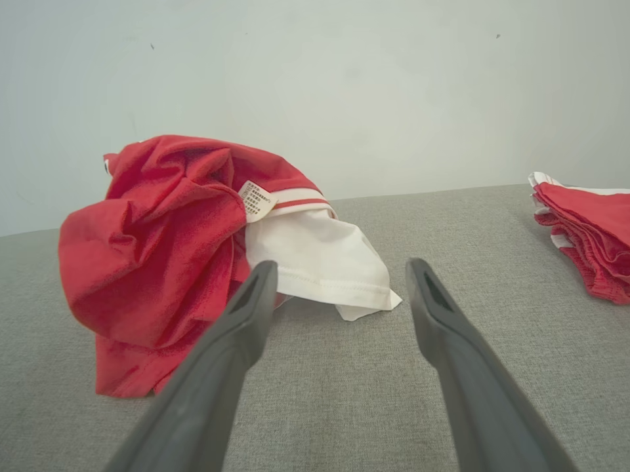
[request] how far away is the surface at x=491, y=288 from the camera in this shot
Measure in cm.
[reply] ~24.6 cm
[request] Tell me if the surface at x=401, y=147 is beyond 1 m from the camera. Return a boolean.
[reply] False
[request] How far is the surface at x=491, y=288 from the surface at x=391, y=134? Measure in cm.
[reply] ~41.4 cm
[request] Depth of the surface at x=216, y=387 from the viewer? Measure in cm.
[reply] ~6.8 cm
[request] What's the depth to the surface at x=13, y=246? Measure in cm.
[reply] ~47.6 cm
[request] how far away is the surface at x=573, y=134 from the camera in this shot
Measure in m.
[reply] ~0.539 m
